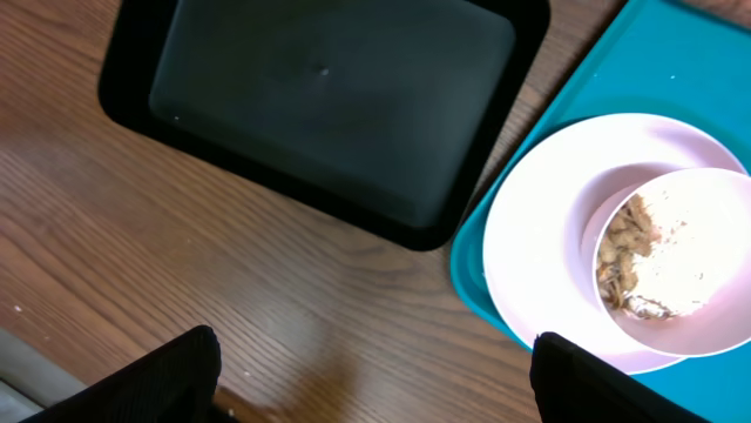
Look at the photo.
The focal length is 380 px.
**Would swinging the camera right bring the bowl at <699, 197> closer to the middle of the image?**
yes

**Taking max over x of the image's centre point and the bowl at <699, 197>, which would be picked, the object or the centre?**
the object

